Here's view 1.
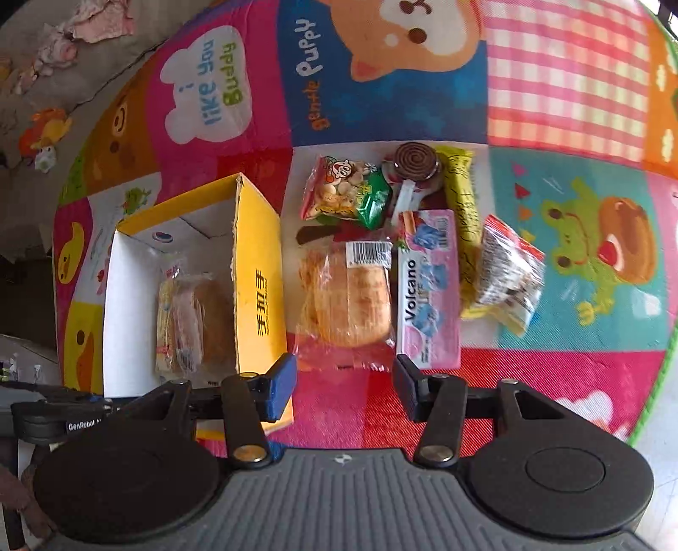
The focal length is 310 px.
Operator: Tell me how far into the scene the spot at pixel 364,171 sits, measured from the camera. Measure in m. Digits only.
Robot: 0.274
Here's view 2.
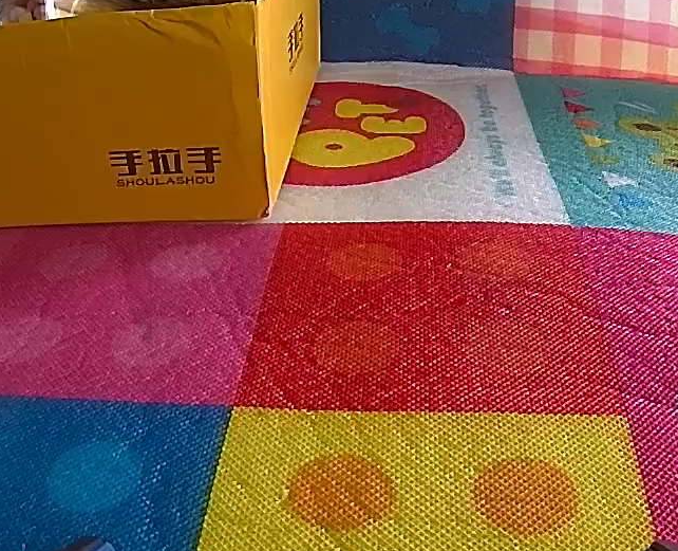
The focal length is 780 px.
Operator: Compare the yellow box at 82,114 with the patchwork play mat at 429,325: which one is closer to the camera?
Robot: patchwork play mat
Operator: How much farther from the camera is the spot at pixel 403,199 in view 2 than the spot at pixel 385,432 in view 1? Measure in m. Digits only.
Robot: 0.063
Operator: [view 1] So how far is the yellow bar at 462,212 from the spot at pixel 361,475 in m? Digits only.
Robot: 0.222
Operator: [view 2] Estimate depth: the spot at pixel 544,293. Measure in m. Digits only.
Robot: 0.235
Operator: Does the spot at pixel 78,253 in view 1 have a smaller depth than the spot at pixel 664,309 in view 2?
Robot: No.
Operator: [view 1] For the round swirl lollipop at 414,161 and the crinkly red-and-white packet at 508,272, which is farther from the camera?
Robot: round swirl lollipop
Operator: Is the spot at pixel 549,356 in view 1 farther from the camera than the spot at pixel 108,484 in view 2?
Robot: Yes.
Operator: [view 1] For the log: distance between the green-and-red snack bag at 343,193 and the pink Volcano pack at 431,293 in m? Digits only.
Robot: 0.113
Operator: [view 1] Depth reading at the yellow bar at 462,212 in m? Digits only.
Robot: 0.233
